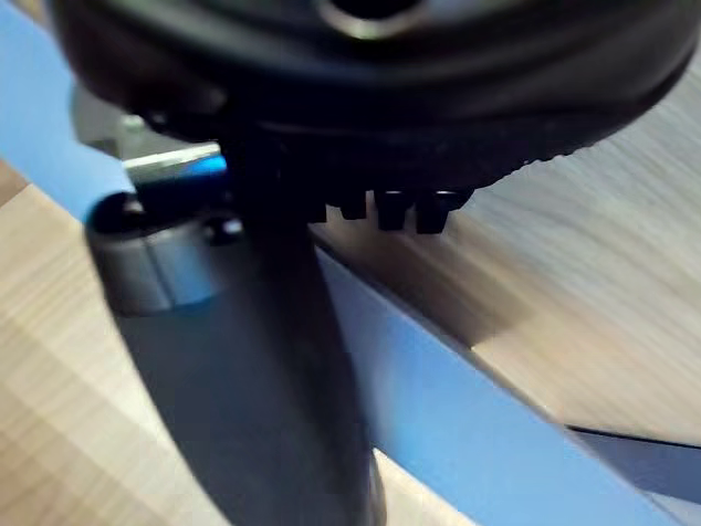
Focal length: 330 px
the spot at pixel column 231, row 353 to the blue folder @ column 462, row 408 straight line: 7.6 centimetres.
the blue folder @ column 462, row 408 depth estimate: 10.5 centimetres.
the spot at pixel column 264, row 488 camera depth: 8.6 centimetres.
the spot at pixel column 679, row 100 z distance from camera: 9.9 centimetres.
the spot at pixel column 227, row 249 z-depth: 6.1 centimetres.
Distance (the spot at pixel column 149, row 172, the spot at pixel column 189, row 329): 3.0 centimetres.
